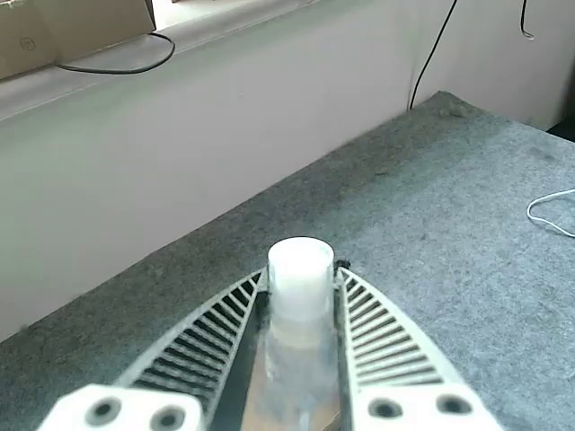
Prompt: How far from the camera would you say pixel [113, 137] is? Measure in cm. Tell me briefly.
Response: Maybe 43.8 centimeters.

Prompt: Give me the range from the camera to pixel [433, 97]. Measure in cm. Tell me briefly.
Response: Maybe 73.8 centimeters.

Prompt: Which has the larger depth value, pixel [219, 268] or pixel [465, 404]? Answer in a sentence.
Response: It's pixel [219, 268].

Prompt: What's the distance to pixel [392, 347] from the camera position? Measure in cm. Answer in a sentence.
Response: It's 9.5 centimeters away.

